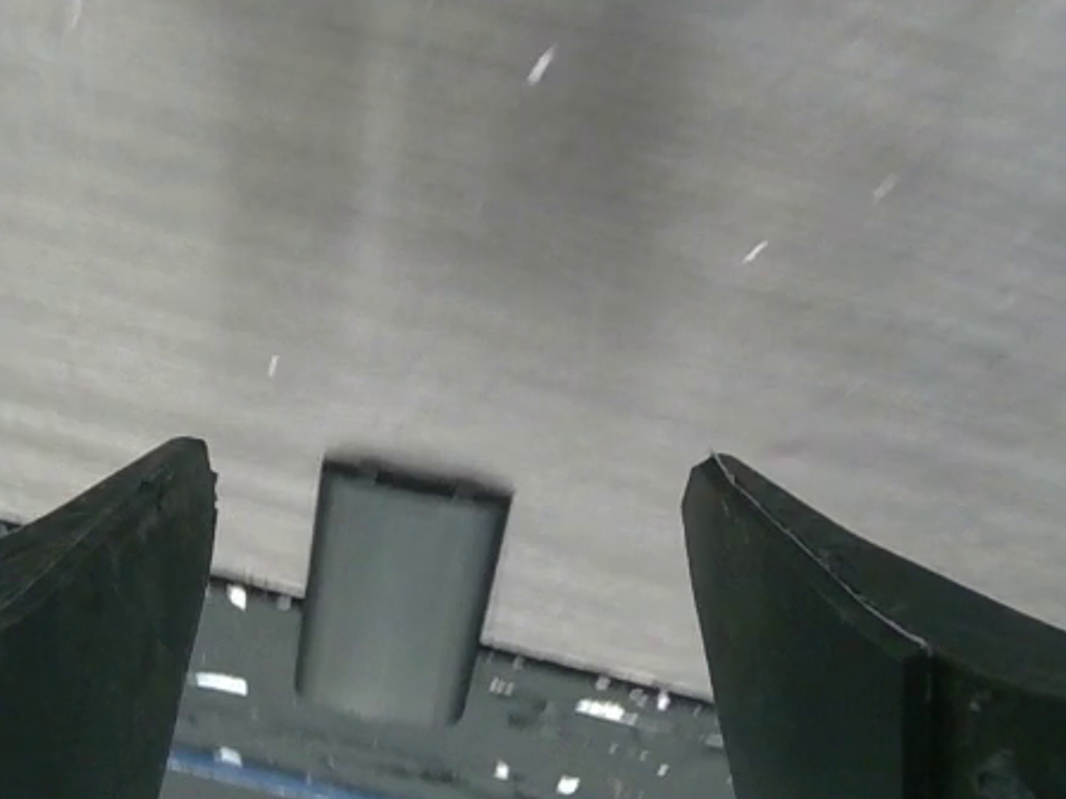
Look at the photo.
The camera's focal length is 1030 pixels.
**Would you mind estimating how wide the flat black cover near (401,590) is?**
39mm

